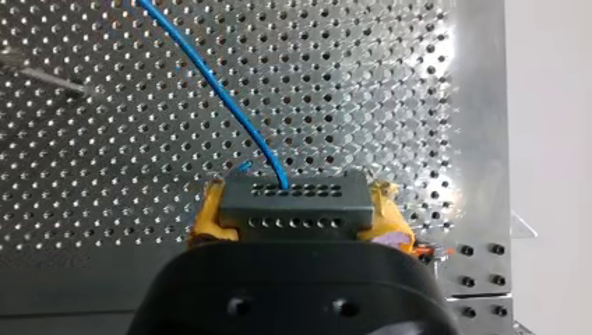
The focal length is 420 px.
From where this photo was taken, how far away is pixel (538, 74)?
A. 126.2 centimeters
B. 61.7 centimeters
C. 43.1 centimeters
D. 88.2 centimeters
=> C
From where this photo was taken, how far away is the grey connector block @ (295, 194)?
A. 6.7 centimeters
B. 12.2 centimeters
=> B
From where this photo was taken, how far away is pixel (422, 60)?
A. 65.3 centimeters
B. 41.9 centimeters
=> B
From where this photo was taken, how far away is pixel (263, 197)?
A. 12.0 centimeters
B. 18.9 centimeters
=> A
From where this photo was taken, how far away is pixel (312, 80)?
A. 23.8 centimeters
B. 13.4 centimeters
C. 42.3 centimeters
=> C
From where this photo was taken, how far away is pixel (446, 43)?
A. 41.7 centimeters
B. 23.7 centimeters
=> A
